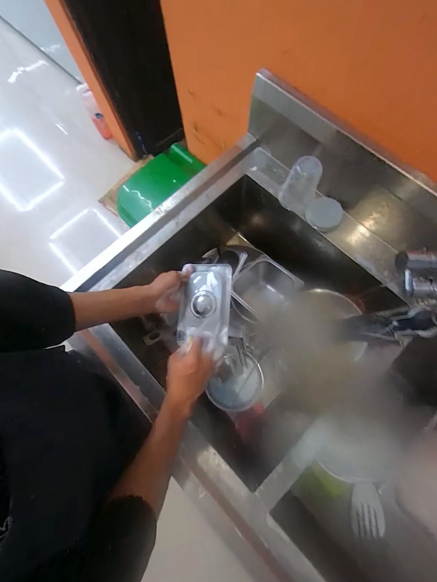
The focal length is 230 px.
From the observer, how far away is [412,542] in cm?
61.0

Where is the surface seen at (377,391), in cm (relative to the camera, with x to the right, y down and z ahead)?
(54.5, 34.3, 78.7)

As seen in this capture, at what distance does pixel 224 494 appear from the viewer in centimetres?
42.1

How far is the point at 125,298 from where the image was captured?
425mm

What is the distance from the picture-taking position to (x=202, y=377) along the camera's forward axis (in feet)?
1.328

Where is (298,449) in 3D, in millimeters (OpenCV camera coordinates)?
(152, 303, 438)

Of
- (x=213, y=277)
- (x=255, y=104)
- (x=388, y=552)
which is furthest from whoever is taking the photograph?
(x=388, y=552)

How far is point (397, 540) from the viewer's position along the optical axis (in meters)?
0.629

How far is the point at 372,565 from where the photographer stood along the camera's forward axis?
1.909ft

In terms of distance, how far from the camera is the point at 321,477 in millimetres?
652

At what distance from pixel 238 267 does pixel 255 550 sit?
0.611 meters

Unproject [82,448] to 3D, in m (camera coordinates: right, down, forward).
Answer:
(-0.192, 0.223, 0.325)

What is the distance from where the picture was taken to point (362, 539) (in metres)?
0.625

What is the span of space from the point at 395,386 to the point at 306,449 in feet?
1.771

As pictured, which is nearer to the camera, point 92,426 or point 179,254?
point 92,426

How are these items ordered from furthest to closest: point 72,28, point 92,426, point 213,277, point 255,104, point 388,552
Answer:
1. point 72,28
2. point 388,552
3. point 255,104
4. point 213,277
5. point 92,426

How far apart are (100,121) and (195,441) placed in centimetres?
211.3

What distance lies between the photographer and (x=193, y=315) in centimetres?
48.3

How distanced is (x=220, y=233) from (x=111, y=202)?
1.243m

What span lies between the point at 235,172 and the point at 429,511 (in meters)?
0.939

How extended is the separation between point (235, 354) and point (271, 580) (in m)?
0.444

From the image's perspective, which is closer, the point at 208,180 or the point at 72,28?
the point at 208,180

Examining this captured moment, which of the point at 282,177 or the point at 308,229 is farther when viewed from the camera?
the point at 308,229
